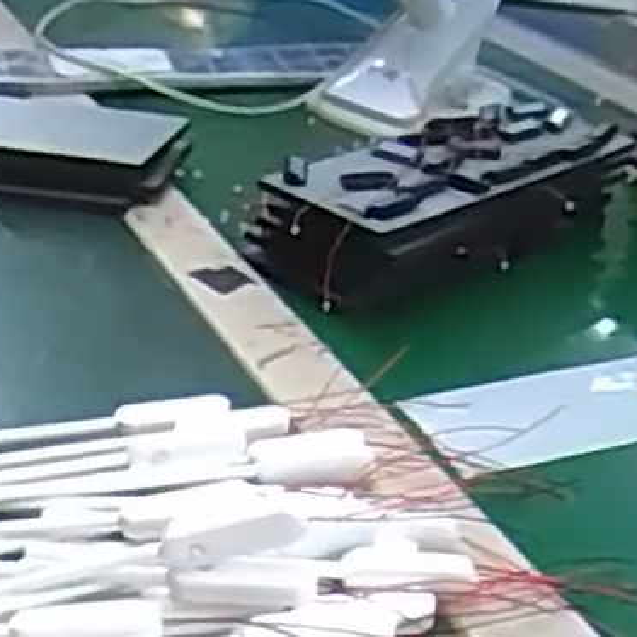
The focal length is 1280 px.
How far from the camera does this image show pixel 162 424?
487mm

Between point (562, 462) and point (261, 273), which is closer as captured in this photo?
point (562, 462)

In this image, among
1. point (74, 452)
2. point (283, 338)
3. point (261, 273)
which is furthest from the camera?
point (261, 273)

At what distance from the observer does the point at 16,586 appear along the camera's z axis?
0.39 m

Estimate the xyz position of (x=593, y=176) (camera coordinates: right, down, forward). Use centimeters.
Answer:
(14.5, -7.5, 68.5)

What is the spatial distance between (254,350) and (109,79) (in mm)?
373

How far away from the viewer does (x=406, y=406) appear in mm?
535

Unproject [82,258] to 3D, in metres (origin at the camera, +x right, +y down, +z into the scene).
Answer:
(-0.119, -0.030, 0.649)

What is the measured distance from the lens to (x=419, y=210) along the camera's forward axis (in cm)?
59.2

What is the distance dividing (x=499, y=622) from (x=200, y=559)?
0.10 meters

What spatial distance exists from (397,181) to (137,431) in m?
0.20

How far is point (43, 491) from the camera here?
448mm

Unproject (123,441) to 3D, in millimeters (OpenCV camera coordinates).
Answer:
(-73, 46, 476)

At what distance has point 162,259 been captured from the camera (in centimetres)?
64.1

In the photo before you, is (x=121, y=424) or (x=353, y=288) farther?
(x=353, y=288)

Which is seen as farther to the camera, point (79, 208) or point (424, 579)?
point (79, 208)

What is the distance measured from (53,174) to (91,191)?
22 millimetres

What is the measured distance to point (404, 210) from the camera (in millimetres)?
589

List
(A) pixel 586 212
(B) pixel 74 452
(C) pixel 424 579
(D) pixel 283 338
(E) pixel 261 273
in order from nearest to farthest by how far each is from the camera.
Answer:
1. (C) pixel 424 579
2. (B) pixel 74 452
3. (D) pixel 283 338
4. (E) pixel 261 273
5. (A) pixel 586 212

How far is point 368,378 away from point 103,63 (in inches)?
17.63

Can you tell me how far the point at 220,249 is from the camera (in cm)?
65.3

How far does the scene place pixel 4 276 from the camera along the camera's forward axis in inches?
25.19

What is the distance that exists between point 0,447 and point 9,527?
0.06 m
